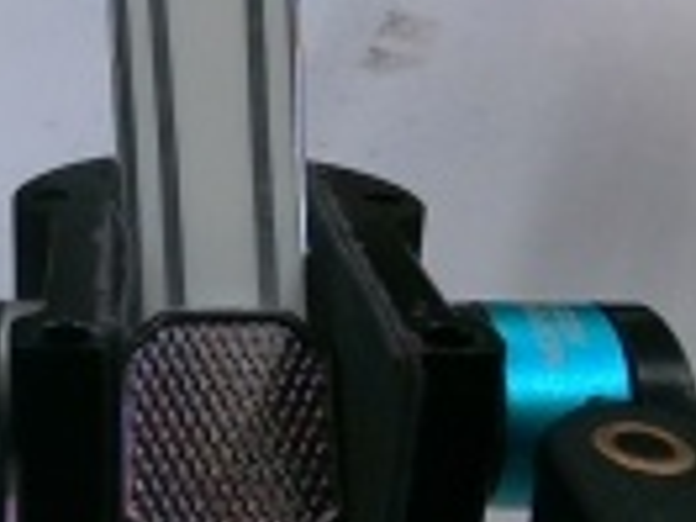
The spot at pixel [624, 493] is how far from the camera in centimeters? Tell me briefly.
Measured from the camera, the spot at pixel [624, 493] is 7.1 cm away.
What depth does the camera see the spot at pixel [624, 2] at in centimeters? Tell me briefly.
The spot at pixel [624, 2] is at a depth of 56.0 cm.
Does the spot at pixel [60, 450] fall at a range of less than 6 cm from the camera?
no
